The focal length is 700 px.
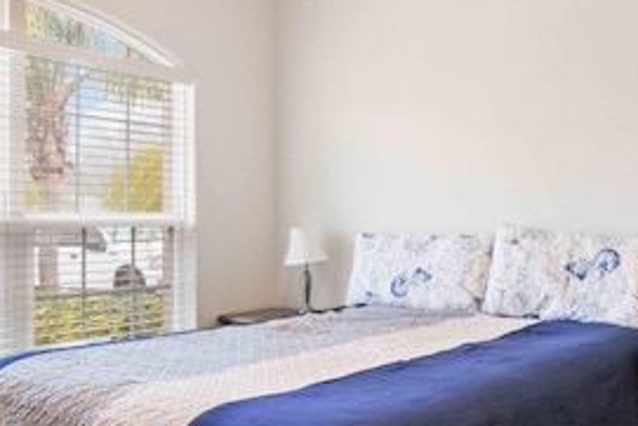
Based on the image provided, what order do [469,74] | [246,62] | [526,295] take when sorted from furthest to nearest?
[246,62]
[469,74]
[526,295]

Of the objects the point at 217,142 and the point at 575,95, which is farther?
the point at 217,142

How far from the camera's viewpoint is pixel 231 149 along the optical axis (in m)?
4.24

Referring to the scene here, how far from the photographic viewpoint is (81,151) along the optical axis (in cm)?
356

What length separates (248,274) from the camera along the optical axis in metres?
4.32

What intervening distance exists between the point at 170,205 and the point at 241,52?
1039 millimetres

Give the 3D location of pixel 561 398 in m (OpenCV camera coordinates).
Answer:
(0.72, 0.55, 2.00)

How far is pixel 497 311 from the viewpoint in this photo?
3112 millimetres

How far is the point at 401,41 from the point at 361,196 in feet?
2.94

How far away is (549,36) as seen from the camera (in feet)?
10.9

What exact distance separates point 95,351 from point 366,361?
0.94m

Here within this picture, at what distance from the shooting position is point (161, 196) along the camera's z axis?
3.92 m

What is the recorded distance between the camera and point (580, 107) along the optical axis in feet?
10.6

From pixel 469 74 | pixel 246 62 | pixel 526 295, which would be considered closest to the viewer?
pixel 526 295

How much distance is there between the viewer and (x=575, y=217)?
3.20 metres

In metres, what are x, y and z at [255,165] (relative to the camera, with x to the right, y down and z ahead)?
(-0.37, -0.28, 4.38)

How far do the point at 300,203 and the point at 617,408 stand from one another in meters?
2.49

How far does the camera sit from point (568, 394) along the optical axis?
2040 mm

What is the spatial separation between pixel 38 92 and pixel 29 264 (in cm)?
80

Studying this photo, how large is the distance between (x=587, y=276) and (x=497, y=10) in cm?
144

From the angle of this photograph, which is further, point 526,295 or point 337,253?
point 337,253

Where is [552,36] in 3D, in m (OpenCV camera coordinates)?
(1.12, -0.84, 3.32)

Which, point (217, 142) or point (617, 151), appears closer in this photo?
point (617, 151)
